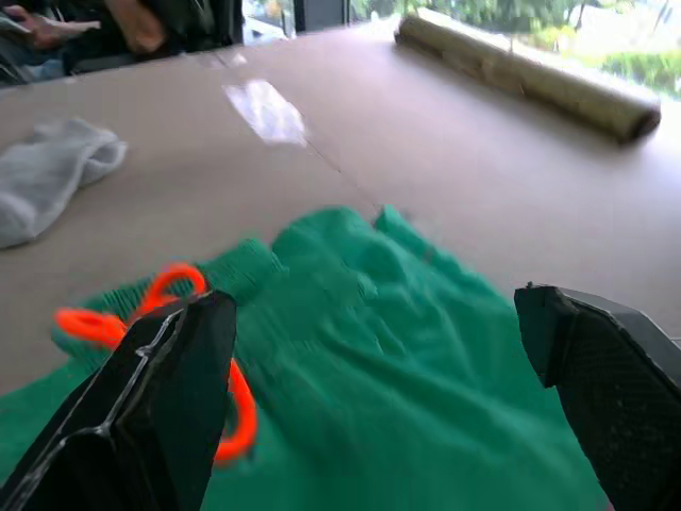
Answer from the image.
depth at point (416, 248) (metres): 0.256
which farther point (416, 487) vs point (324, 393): point (324, 393)
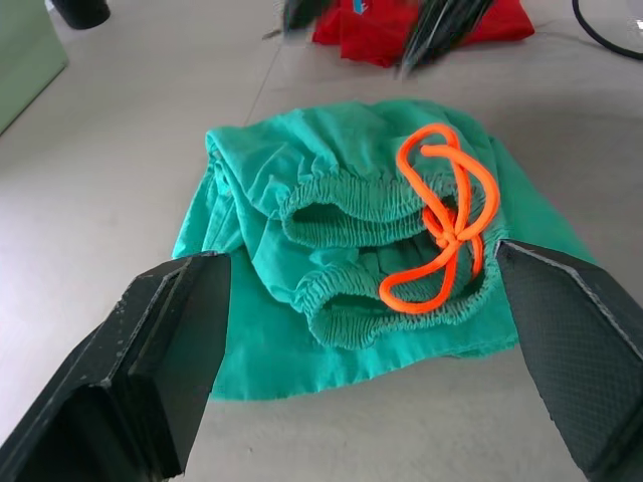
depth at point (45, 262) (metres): 0.319
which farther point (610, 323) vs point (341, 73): point (341, 73)
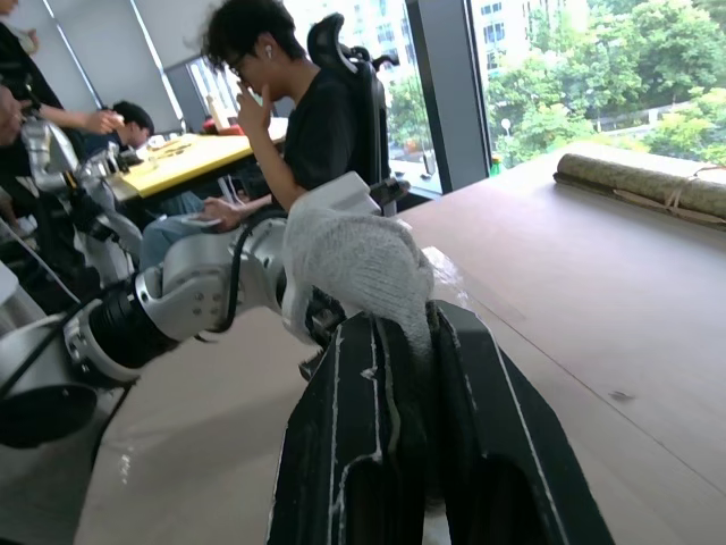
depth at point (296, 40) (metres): 0.973
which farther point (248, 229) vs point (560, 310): point (560, 310)
